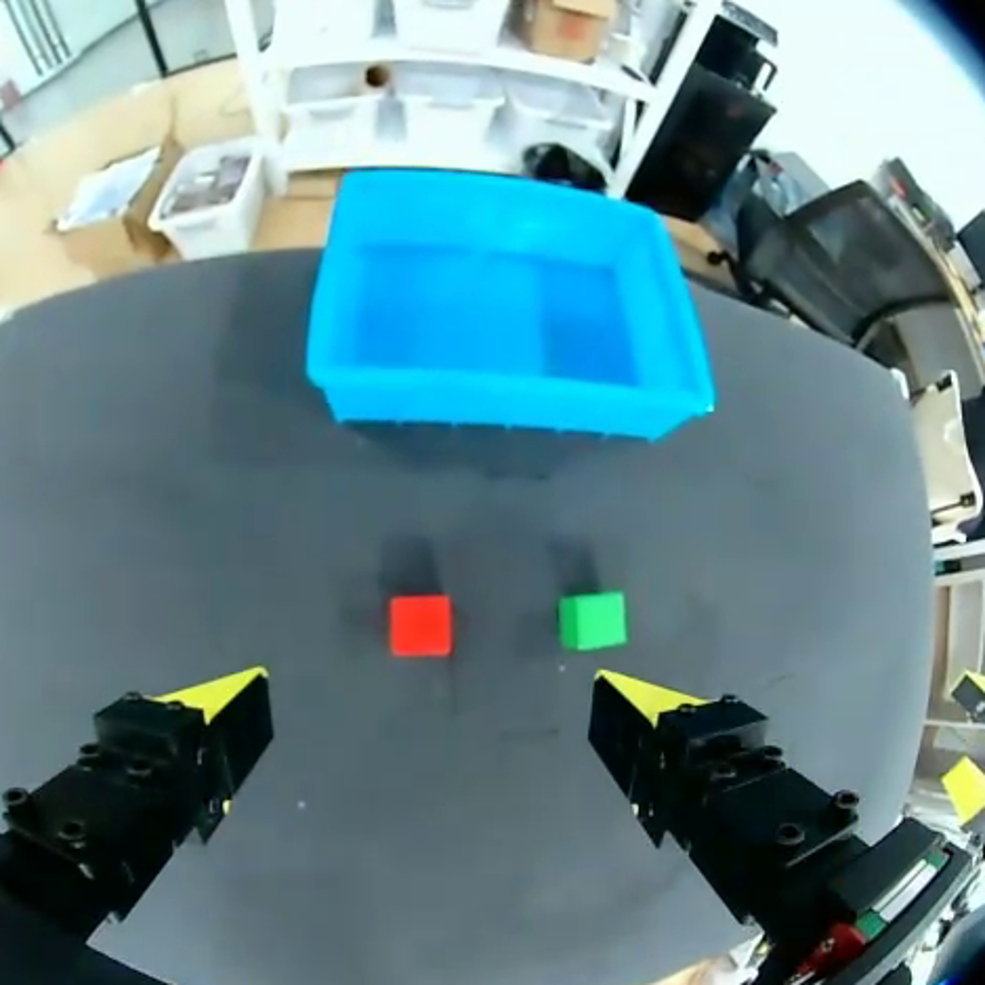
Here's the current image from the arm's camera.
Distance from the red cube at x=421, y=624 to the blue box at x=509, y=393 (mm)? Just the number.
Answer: 129
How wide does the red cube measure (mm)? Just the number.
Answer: 33
